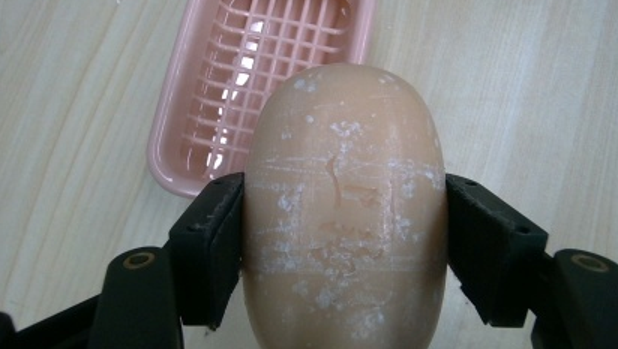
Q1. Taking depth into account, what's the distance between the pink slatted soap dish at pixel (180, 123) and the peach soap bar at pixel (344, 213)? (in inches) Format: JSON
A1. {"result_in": 4.3}

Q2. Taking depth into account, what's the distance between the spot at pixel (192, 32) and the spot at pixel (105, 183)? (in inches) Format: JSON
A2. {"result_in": 3.7}

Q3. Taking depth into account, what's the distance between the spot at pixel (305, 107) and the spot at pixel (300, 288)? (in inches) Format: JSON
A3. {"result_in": 1.7}

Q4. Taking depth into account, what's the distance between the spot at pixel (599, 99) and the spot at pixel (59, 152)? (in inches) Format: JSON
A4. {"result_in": 11.5}

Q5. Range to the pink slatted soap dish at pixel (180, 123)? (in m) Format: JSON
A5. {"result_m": 0.153}

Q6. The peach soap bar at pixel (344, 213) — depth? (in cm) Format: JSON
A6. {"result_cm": 7.4}

